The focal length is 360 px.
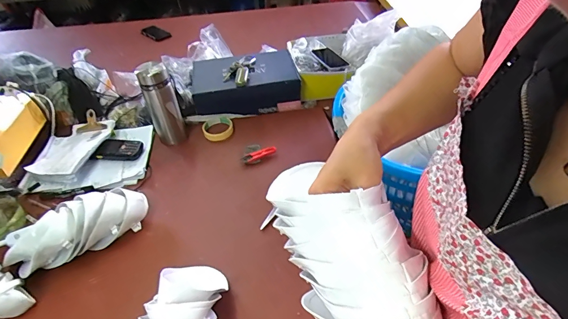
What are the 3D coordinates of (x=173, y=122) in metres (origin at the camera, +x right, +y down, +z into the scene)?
(-0.297, -0.099, 0.961)

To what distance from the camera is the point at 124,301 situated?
681 millimetres

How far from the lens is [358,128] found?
396 millimetres

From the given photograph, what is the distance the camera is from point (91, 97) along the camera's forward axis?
1075mm

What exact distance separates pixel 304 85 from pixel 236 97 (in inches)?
8.03

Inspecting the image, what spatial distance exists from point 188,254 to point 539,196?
66.3 cm

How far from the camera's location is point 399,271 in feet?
0.980

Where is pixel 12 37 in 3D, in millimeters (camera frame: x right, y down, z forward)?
(-1262, -570, 1667)

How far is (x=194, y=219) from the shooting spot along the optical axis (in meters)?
0.824

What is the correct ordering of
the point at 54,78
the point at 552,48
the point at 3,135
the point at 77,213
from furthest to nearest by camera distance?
the point at 54,78 > the point at 3,135 > the point at 77,213 > the point at 552,48

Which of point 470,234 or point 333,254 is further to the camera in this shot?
point 333,254

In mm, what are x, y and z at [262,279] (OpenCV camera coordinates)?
(-40, 227, 676)

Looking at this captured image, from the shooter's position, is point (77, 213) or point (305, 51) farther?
point (305, 51)

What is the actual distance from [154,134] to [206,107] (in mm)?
168

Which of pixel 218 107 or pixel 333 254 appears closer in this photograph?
pixel 333 254

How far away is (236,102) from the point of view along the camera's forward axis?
1.029m

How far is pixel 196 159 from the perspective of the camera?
965mm

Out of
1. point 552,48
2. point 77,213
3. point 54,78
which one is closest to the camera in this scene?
point 552,48

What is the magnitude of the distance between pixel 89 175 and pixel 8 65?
477mm

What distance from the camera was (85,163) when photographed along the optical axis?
2.981 feet

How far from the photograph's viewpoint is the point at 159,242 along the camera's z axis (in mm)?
774

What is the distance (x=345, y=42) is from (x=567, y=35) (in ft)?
3.276

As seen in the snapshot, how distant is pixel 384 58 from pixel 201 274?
625 mm
